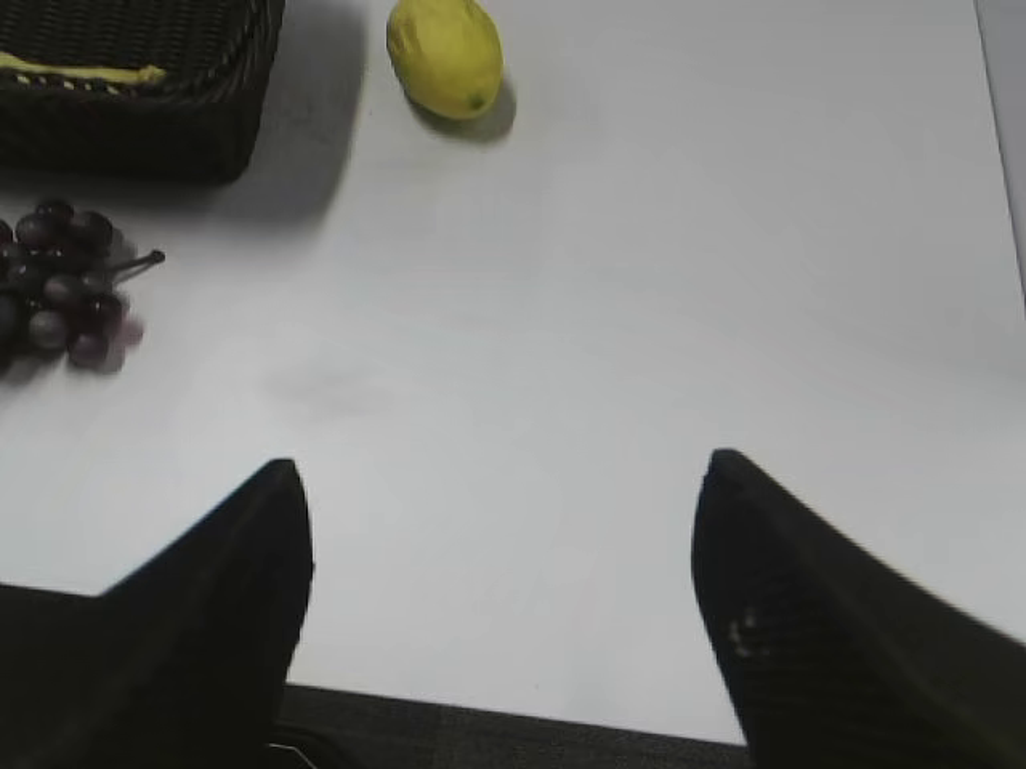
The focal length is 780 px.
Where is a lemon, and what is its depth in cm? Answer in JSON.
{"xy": [444, 56], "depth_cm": 41.8}
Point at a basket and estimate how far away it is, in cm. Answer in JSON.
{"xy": [135, 128], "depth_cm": 36.1}
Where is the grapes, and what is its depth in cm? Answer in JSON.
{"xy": [63, 297], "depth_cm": 36.2}
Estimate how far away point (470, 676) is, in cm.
34.0
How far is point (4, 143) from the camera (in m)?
0.393
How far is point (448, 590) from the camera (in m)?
0.354
